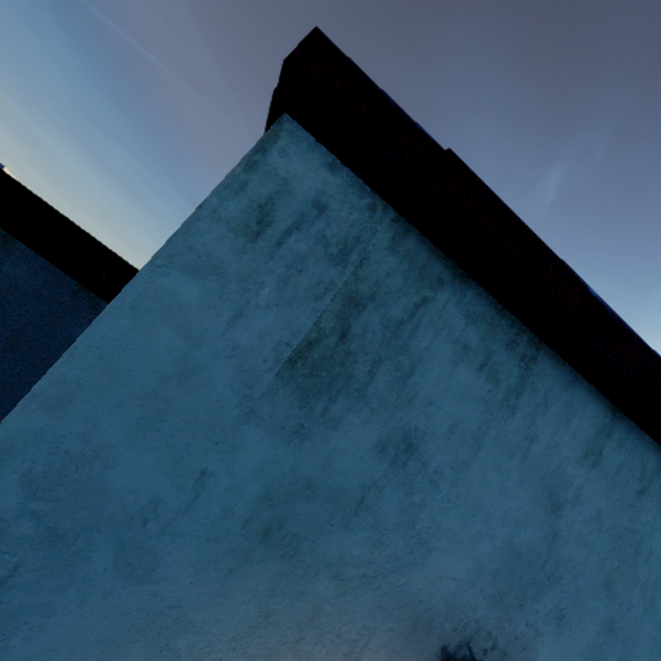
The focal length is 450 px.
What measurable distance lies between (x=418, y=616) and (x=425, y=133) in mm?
1659

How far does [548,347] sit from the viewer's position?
68.1 inches

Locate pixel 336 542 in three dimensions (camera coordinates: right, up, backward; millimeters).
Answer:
(22, -683, -1430)

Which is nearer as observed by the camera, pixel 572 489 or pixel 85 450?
pixel 85 450

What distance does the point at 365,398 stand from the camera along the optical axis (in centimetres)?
151

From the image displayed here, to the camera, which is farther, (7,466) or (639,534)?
(639,534)

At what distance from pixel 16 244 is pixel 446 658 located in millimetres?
3011

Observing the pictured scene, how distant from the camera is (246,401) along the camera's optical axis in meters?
1.42

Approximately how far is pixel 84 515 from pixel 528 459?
4.83 feet

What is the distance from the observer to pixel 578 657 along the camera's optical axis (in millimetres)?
1597

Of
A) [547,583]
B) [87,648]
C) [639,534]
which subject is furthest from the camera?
[639,534]

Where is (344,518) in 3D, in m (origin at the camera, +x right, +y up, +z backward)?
(0.05, -0.61, -1.45)

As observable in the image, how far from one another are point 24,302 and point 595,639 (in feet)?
10.7

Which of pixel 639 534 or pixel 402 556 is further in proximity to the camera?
pixel 639 534

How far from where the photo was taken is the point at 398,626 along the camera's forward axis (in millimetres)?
1444

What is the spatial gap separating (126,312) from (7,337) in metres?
1.81

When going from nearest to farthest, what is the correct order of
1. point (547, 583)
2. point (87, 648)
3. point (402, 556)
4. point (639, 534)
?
point (87, 648) < point (402, 556) < point (547, 583) < point (639, 534)

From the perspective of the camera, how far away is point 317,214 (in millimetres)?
1553

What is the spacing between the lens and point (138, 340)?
53.7 inches

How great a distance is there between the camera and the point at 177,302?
4.61 feet

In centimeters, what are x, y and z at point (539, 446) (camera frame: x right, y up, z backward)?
(81, -45, -167)

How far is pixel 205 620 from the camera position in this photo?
1.31 m

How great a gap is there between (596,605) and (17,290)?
3.28m
